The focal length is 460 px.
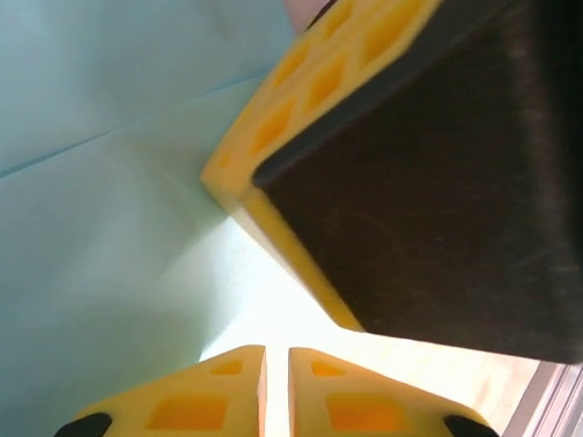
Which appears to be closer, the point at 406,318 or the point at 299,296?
the point at 406,318

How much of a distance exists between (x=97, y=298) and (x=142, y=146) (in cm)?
3.0

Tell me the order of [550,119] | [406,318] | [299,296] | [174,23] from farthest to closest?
[299,296]
[174,23]
[406,318]
[550,119]

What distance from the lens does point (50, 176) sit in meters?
0.075

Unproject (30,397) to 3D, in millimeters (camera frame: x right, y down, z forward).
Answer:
(-46, 32, 79)

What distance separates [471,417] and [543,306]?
0.067 ft

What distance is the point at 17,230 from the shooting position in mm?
73

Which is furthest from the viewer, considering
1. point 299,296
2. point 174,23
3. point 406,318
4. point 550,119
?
point 299,296

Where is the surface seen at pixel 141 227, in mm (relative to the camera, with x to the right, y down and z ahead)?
(-29, 2, 87)

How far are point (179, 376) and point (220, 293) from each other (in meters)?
0.028

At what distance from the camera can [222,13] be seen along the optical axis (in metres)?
0.090

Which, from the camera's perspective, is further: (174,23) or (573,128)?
(174,23)

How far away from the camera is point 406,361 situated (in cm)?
16.0

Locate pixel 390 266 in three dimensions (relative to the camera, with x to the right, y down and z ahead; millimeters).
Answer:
(12, 6, 57)

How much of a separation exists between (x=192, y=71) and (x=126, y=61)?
0.044ft

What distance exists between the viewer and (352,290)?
63 mm

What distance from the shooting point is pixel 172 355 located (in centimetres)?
9.7

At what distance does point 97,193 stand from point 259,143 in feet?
0.107

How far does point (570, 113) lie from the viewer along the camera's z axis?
0.131ft

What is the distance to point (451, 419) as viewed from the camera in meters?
0.064

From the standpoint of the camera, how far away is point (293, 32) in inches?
4.06
